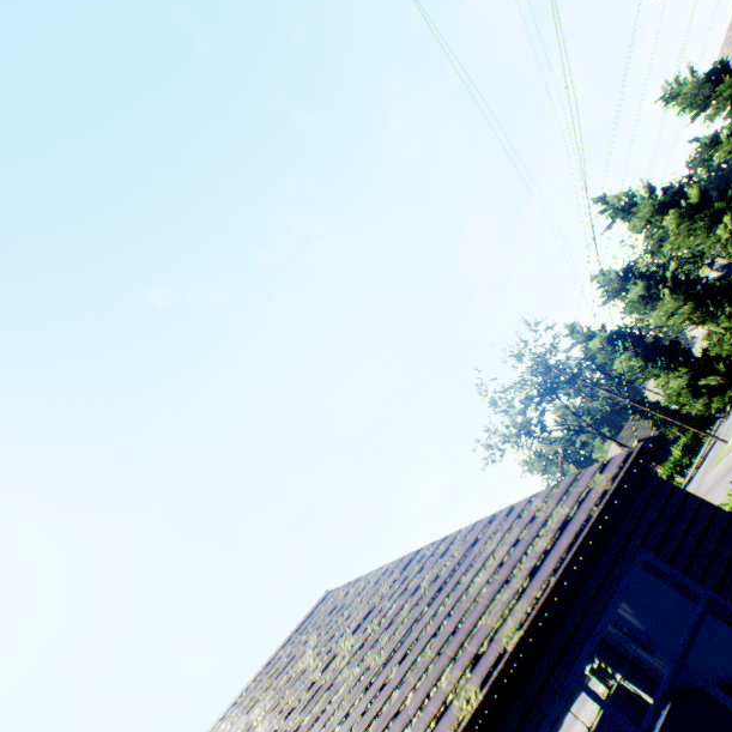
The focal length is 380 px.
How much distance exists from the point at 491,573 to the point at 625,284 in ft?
85.7

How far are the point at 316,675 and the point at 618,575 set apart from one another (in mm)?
6032

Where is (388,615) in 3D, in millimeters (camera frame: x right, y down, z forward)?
(445, 4816, 7371)

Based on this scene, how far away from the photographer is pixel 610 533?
5.48 metres

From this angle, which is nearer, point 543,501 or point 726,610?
point 726,610

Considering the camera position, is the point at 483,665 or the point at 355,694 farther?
the point at 355,694

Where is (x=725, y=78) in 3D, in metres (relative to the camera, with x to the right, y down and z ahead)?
(14.85, -11.87, 16.03)

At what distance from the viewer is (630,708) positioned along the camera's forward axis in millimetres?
11895

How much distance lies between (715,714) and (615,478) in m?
7.42

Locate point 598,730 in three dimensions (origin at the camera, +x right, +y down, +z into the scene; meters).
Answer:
(7.16, 11.22, 11.77)

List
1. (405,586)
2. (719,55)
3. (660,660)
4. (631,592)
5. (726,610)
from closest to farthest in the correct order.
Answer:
(726,610) → (405,586) → (631,592) → (660,660) → (719,55)

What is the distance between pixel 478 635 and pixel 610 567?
79.9 inches

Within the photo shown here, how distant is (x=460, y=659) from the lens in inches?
204

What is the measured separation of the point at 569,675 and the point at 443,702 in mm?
1582

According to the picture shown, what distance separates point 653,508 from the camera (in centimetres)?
555

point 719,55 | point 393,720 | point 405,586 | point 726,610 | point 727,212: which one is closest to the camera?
point 726,610

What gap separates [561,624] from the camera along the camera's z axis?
496 cm

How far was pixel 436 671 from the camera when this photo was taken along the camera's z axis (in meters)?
5.34

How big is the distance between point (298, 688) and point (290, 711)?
44 centimetres

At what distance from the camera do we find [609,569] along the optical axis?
205 inches

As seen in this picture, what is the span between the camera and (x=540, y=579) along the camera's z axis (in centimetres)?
526

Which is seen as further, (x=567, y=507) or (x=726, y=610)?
(x=567, y=507)

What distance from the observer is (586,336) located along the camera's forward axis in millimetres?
30049
